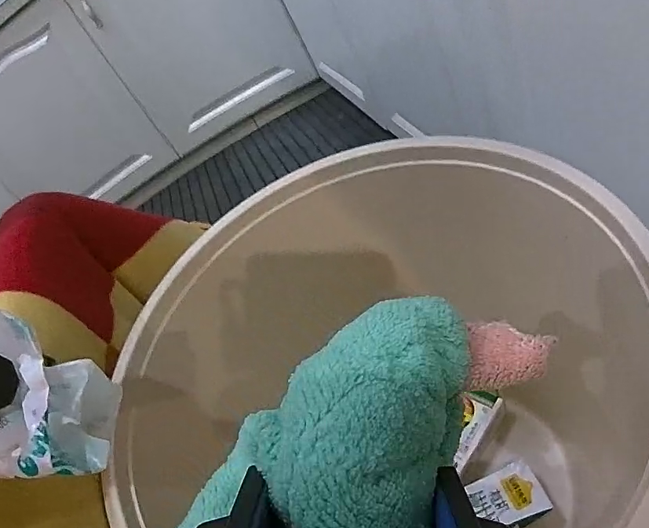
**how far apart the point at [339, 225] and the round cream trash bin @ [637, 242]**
Close to 0.17m.

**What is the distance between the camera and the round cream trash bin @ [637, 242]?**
0.16m.

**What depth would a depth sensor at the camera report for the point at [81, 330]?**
About 0.24m from the camera.

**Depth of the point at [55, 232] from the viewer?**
Its depth is about 0.28m.

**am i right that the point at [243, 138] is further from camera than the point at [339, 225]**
yes

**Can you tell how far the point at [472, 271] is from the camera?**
About 0.30m from the camera.

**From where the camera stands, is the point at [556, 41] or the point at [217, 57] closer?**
The point at [556, 41], it seems.

